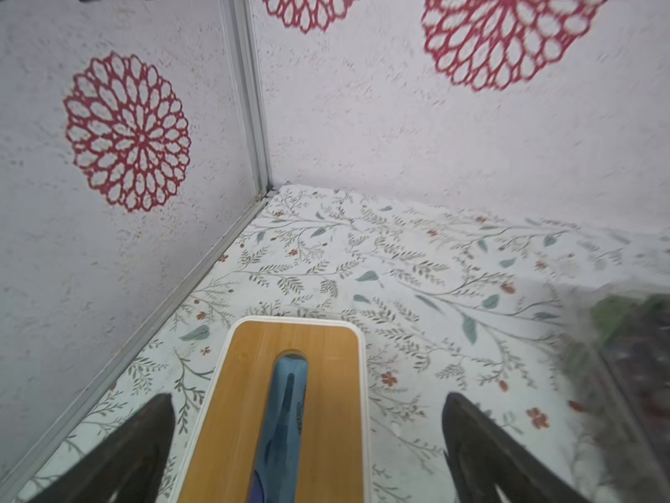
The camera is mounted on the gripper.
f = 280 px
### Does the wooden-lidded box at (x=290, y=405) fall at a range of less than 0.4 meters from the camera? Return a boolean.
True

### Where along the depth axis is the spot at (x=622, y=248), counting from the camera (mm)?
Approximately 411 millimeters.

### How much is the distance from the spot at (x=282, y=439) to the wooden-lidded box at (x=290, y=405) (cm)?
Just about 2.1 centimeters.

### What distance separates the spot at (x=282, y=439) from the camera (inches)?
That's 7.5 inches.

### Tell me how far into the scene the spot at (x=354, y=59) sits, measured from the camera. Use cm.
Depth: 43.8 centimeters.

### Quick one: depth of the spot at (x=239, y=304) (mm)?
Maybe 344 millimeters.

